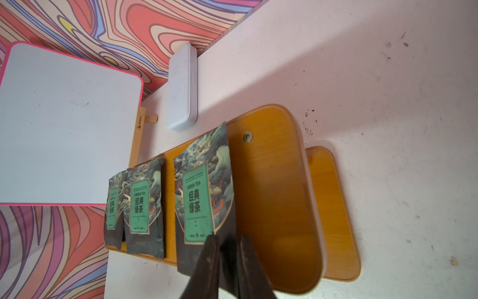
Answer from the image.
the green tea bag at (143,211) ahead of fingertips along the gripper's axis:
0.06 meters
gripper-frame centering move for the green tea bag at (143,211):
0.09 meters left, 0.04 meters down
